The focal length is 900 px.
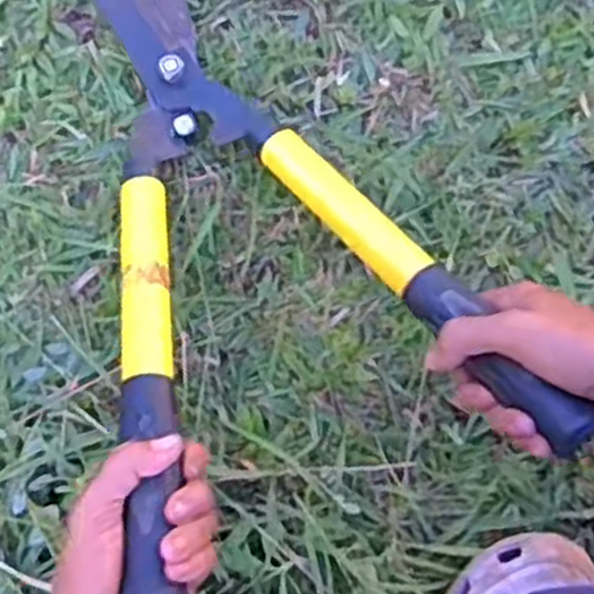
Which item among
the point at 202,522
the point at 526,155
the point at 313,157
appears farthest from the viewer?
the point at 526,155

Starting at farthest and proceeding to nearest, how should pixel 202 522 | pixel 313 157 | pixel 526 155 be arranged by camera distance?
pixel 526 155 → pixel 313 157 → pixel 202 522

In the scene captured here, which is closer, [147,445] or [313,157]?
[147,445]

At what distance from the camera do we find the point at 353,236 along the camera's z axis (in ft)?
1.768

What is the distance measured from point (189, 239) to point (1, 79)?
7.07 inches

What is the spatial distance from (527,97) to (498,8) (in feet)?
0.231

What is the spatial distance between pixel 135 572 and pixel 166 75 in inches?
13.15

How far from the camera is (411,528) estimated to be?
0.581 metres

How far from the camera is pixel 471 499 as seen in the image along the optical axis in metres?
0.577

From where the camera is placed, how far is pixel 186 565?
0.427 meters

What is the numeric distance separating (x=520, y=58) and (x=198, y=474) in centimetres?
38.4

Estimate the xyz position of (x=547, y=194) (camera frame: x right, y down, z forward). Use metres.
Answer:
(0.172, -0.071, 0.628)

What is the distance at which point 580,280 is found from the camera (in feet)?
2.013

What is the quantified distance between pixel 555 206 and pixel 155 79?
0.290 metres

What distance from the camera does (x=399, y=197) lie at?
0.627m

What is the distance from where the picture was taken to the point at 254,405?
0.588 metres

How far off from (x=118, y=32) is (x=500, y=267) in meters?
0.311

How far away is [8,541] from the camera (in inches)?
21.55

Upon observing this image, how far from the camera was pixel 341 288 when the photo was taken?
607mm

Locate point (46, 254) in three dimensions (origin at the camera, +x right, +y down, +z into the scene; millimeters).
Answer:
(-168, -29, 602)

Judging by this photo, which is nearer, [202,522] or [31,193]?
[202,522]

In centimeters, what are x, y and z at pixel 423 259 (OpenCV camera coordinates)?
(7.2, -2.2, 52.1)
